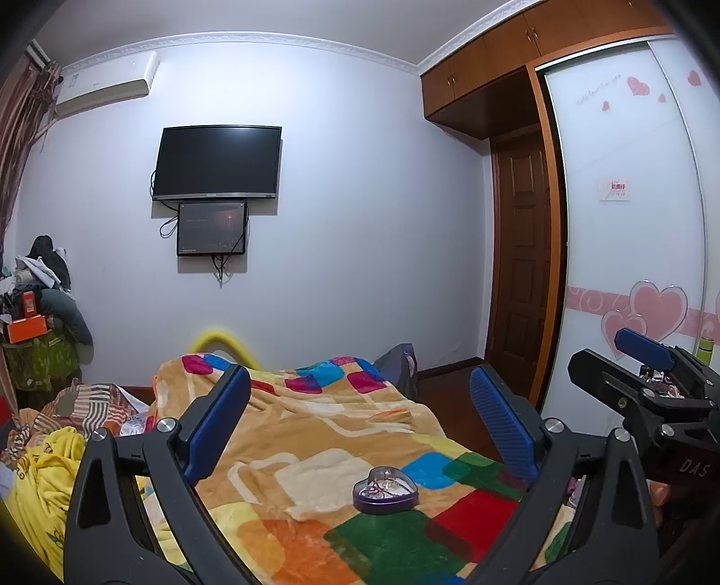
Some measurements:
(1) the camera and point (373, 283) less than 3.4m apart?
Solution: Yes
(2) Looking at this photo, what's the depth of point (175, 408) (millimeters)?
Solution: About 574mm
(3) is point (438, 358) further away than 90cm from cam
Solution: Yes
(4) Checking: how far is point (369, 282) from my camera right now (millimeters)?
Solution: About 1779mm
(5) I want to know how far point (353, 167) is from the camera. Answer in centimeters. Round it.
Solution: About 164cm
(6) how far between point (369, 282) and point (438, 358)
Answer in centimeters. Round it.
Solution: About 89cm
